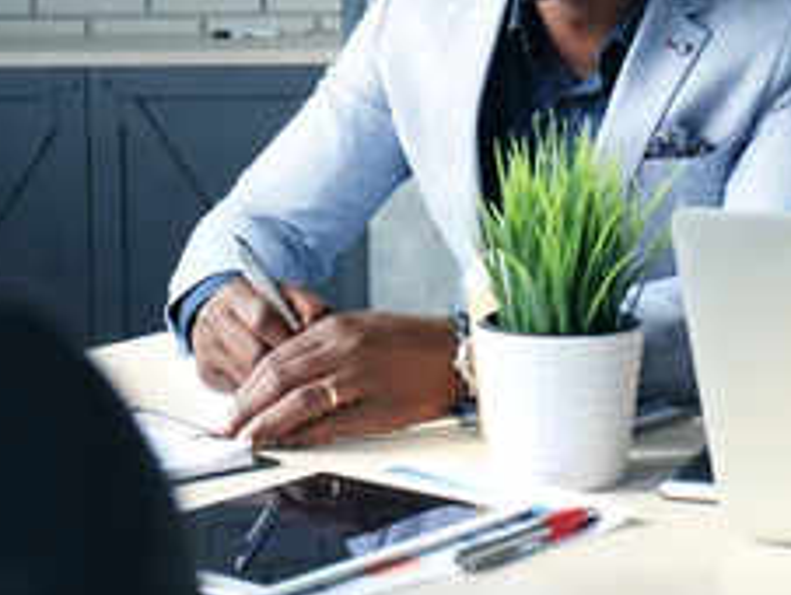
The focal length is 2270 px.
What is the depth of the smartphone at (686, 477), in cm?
176.9
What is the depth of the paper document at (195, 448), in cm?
188.7
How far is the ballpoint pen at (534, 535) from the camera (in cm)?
162.1
